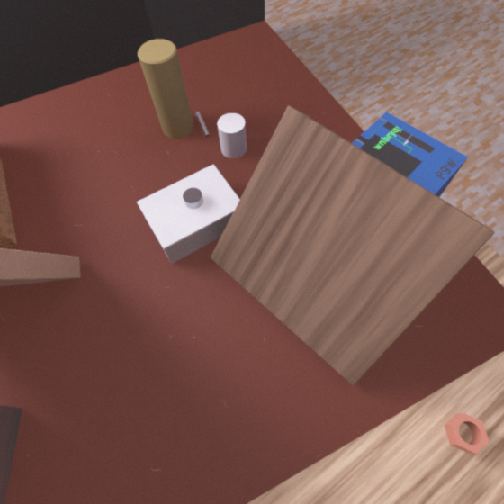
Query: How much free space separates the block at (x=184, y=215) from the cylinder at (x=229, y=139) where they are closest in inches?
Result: 1.2 inches
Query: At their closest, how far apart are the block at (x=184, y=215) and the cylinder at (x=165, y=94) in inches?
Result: 2.6 inches
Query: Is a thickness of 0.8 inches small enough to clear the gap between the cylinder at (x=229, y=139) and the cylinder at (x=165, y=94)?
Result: Yes
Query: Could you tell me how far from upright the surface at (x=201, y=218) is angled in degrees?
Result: 90°
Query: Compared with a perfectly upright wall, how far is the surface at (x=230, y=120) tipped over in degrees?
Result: 90°
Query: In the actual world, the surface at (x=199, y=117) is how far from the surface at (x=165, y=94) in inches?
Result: 2.2 inches
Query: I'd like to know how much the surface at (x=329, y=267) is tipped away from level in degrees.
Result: 47°
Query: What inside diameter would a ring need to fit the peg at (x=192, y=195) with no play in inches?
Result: 0.6 inches
